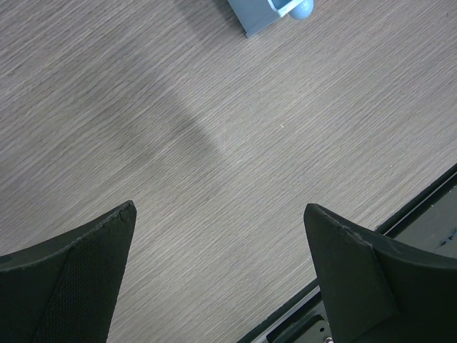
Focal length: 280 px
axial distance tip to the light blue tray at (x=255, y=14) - 133 mm
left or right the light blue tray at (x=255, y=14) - Right
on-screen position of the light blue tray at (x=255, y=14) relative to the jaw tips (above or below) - Above
